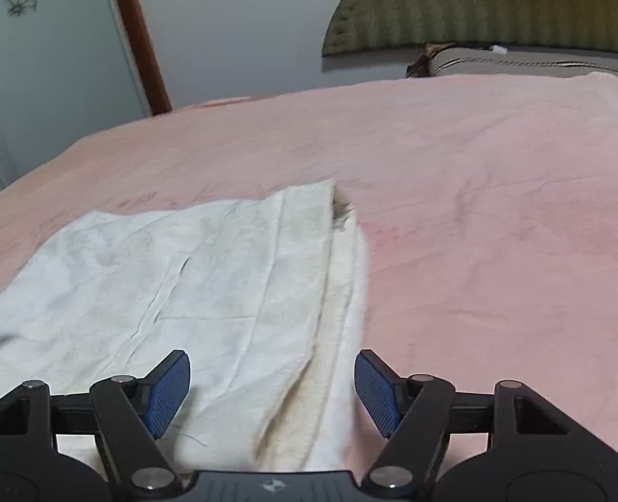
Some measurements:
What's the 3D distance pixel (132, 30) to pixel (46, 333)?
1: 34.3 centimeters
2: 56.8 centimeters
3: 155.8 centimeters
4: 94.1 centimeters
3
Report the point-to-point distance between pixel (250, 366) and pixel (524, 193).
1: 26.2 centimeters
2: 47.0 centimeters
1
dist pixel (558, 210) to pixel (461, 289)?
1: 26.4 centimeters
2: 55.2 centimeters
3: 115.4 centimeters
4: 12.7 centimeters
4
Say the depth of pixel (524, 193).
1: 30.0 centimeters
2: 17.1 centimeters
1
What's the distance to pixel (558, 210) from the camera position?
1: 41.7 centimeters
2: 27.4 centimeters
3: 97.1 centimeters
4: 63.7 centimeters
2
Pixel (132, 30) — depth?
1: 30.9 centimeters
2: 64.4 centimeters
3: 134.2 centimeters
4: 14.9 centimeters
3
